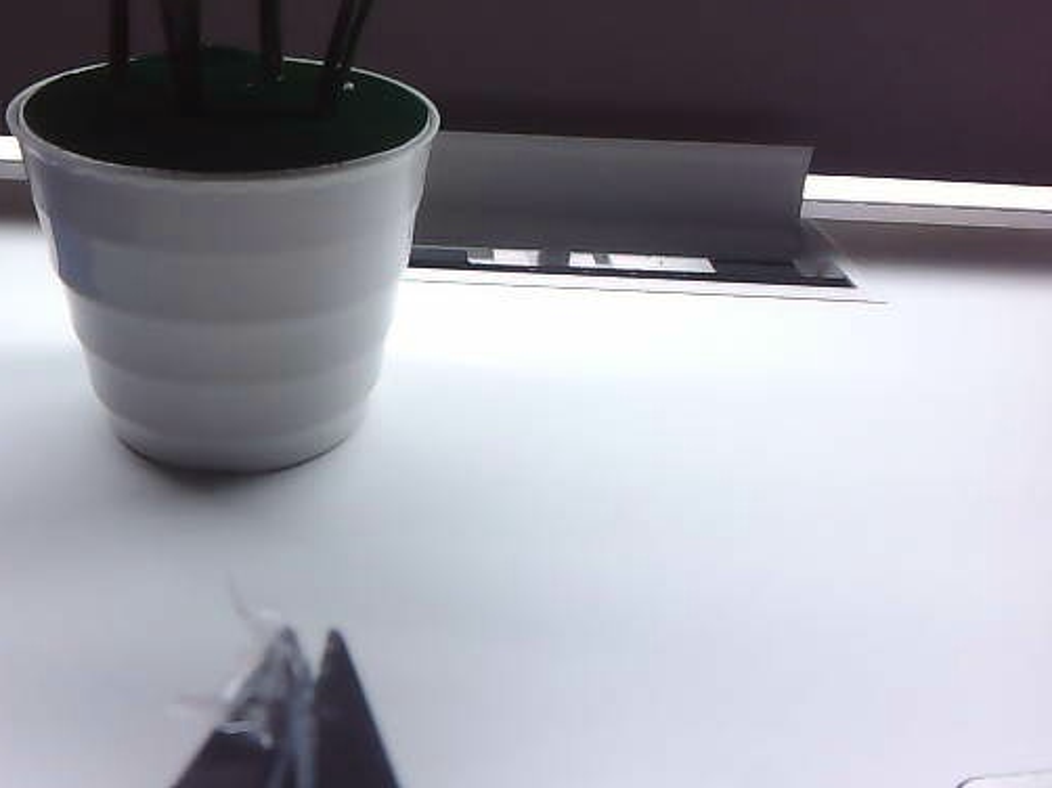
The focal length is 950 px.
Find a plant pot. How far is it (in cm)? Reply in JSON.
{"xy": [229, 294], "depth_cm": 32.4}
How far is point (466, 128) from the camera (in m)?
0.652
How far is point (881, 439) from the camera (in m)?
0.417
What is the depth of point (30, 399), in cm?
42.0
